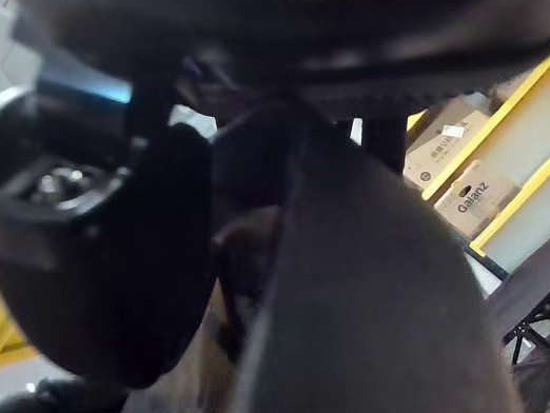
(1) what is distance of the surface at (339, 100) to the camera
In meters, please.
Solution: 0.067m
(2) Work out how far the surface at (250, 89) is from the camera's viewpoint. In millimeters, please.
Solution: 63mm
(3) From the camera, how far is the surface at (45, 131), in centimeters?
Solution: 4.7cm
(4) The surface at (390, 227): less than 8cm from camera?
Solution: yes
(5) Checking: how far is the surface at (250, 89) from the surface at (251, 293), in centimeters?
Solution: 4.1cm
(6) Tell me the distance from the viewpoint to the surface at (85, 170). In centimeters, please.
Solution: 4.7cm
